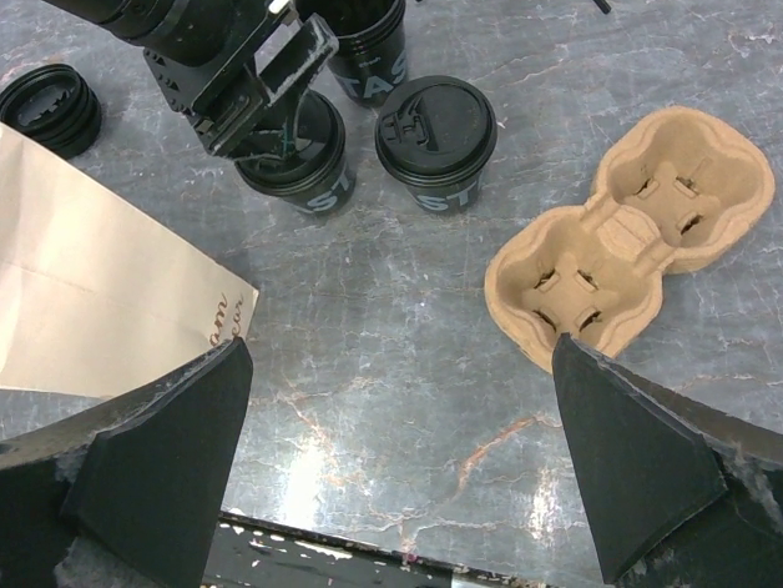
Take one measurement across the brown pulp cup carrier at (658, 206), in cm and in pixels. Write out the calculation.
Real size ≈ 21.5 cm
Edge pixels: (516, 341), (738, 132)
Size in the image = √((738 - 516)² + (341 - 132)²) = 305 px
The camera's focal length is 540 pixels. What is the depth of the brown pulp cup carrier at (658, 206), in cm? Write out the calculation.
Depth = focal length · real size / size in the image = 540 · 21.5 / 305 = 38.1 cm
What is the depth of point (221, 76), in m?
0.296
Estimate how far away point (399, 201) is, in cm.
48.9
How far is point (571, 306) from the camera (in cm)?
40.7
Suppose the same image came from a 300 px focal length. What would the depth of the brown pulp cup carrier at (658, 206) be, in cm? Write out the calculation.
Depth = focal length · real size / size in the image = 300 · 21.5 / 305 = 21.1 cm
